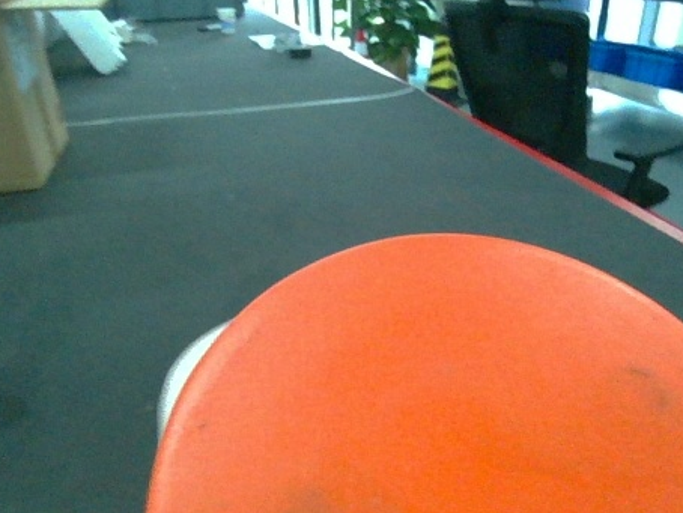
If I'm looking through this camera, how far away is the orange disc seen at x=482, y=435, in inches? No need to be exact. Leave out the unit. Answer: 3
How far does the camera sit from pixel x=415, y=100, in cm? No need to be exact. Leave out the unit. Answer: 131
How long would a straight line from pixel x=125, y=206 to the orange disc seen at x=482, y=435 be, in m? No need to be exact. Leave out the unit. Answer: 0.85
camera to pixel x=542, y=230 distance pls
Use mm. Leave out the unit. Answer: 763
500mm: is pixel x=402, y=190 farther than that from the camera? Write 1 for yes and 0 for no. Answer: 1
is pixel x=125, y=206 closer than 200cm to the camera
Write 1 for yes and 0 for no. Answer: 1
